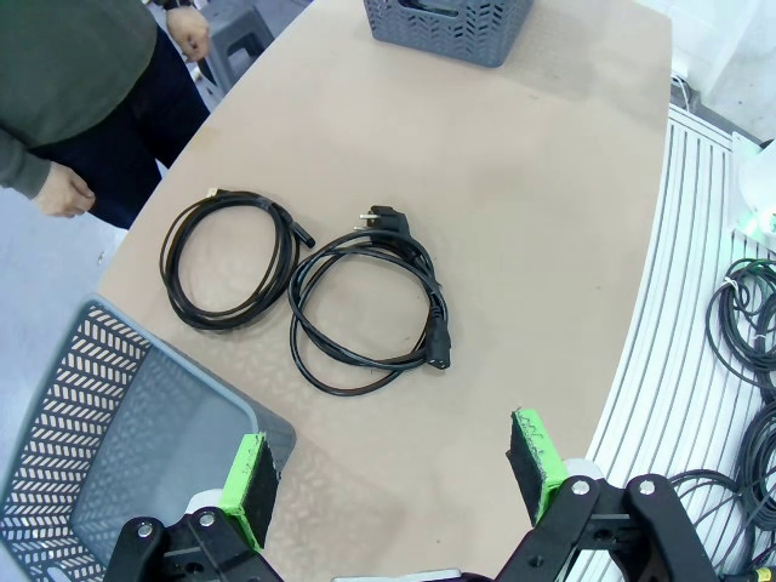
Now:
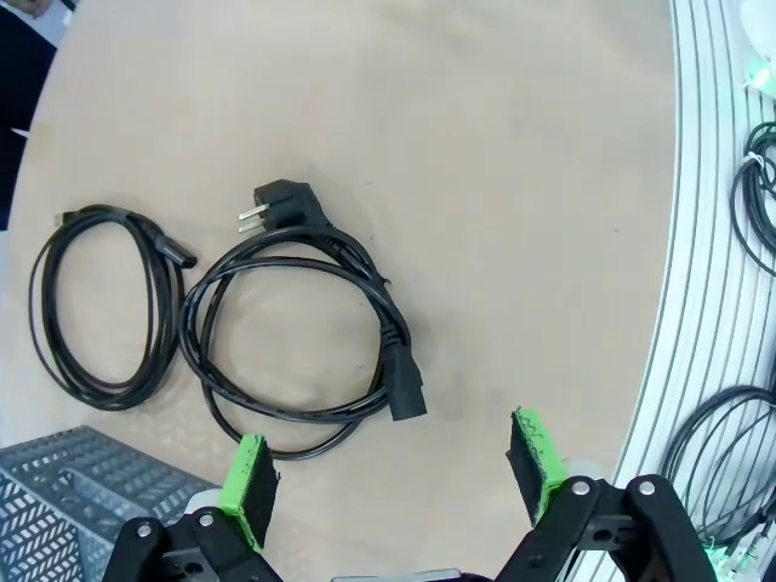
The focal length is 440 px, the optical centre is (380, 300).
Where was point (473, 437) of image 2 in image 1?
[478, 409]
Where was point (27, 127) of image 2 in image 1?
[197, 127]
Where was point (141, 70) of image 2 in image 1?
[300, 120]
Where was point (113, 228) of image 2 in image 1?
[256, 211]
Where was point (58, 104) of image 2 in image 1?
[230, 120]
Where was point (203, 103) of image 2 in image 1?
[340, 153]
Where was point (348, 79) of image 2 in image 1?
[438, 164]
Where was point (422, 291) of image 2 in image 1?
[460, 299]
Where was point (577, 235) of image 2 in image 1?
[570, 287]
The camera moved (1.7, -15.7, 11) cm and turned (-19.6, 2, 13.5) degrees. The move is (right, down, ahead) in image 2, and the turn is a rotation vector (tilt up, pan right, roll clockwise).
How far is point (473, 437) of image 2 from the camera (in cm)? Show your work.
Match in image 1: (478, 409)
Lens distortion: small
With the camera's turn undone = (478, 409) rotated by (19.6, -2, -13.5) degrees = (465, 234)
Disparity in y = 234 - 437 = -203 px
Pixels from centre = 234 - 300 = -66 px
Depth = (focal length * move down - pixels from centre * move ahead) / disparity = (440 * (-15.7) - (-66) * 11) / (-203) = (-6908 - (-726)) / (-203) = -6182 / (-203) = 30.5 cm
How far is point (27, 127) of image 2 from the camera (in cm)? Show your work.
Match in image 1: (197, 127)
Lens distortion: too large to triangulate
Estimated depth ~ 30.0 cm
